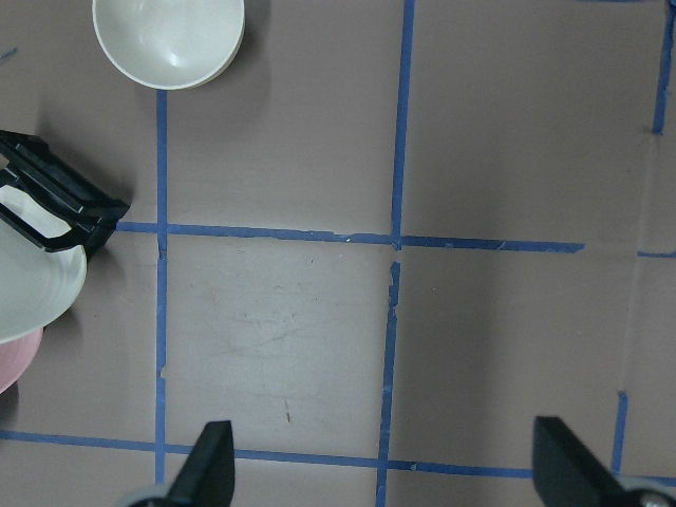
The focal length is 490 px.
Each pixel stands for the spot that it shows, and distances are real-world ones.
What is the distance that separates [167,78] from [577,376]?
502mm

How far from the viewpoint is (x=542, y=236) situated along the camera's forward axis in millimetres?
483

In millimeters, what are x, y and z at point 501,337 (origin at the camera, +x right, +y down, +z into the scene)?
(161, 86, 497)

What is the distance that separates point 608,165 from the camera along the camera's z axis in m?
0.471

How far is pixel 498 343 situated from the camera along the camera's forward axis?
1.635 feet

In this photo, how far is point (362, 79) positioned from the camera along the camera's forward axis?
1.566 ft

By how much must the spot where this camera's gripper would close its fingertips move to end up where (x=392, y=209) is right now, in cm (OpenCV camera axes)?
(3.8, -10.2, 32.9)

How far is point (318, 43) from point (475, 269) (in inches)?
10.70

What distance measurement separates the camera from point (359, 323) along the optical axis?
50.5 cm

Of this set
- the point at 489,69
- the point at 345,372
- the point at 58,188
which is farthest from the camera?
the point at 345,372

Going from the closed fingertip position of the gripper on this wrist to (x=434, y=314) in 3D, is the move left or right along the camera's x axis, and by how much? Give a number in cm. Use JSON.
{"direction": "right", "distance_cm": 8.2}

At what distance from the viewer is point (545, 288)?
0.489 meters

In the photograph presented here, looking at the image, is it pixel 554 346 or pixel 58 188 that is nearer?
pixel 58 188

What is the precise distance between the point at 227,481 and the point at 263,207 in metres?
0.377

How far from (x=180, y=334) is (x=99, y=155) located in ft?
0.662

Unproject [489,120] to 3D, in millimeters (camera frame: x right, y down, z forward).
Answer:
(143, -128, 475)

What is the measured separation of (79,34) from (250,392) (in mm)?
404

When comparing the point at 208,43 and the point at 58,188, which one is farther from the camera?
the point at 208,43

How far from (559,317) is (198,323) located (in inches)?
14.60

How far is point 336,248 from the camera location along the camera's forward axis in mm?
498

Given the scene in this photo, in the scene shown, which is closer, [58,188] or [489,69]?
[58,188]

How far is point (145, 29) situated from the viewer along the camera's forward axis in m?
0.474

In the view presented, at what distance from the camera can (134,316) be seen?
0.518 meters

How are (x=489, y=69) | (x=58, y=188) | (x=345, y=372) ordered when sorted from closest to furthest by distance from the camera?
(x=58, y=188)
(x=489, y=69)
(x=345, y=372)

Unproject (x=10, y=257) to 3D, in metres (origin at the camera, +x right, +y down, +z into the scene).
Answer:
(-0.325, 0.004, 0.476)

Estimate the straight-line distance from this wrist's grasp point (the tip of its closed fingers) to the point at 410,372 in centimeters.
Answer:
35.8

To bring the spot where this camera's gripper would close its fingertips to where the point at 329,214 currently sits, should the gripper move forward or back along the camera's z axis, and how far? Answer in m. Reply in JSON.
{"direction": "forward", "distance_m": 0.334}
